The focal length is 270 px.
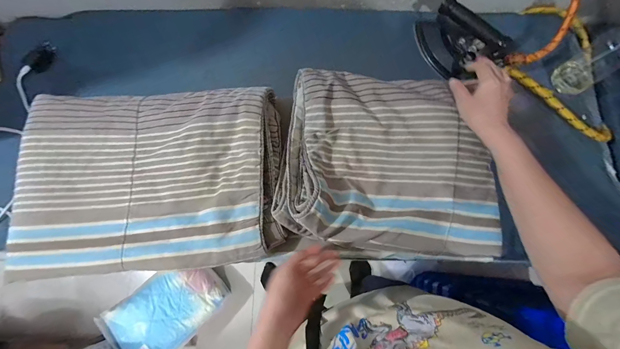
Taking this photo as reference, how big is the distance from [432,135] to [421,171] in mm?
68

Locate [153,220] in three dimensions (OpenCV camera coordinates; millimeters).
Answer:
(-290, 85, 499)

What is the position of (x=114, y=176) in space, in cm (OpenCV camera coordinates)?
(-37.8, 0.3, 52.1)

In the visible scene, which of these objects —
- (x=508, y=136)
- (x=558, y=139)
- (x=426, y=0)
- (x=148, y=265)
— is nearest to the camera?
(x=508, y=136)

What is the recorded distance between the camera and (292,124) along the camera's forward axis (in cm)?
53.2

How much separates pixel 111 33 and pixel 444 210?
90.7 centimetres

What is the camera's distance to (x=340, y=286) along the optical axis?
1279 mm

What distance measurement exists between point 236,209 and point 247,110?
0.604 feet

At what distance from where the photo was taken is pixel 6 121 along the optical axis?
672 millimetres

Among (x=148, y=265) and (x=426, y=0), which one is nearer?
(x=148, y=265)

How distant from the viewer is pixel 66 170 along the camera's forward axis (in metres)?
0.518

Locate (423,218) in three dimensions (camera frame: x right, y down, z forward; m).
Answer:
(0.201, 0.078, 0.477)

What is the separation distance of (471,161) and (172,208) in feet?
1.838

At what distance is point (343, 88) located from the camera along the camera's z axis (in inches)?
20.00

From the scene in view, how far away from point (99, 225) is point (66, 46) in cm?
54.6

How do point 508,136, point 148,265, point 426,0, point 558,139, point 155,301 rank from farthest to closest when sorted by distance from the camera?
point 155,301, point 426,0, point 558,139, point 148,265, point 508,136

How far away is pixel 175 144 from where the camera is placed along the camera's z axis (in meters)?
0.527

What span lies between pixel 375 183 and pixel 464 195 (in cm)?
15.7

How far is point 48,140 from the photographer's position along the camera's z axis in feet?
1.722

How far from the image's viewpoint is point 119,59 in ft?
2.231

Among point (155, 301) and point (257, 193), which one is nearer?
point (257, 193)

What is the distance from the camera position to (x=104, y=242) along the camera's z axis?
485 millimetres

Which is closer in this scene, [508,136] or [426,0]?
[508,136]
